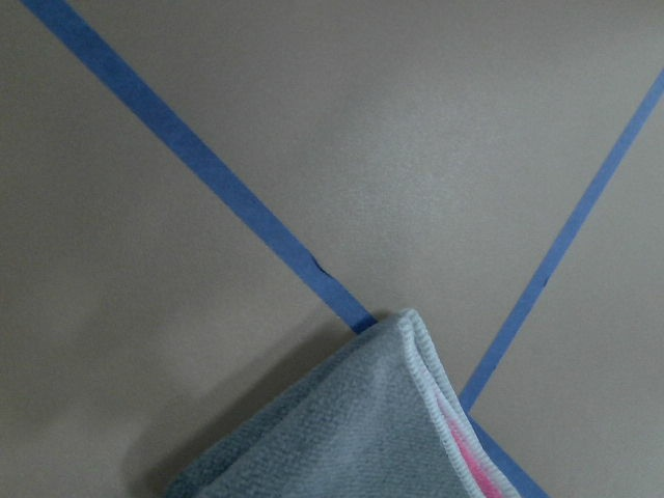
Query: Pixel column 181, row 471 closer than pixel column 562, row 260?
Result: yes
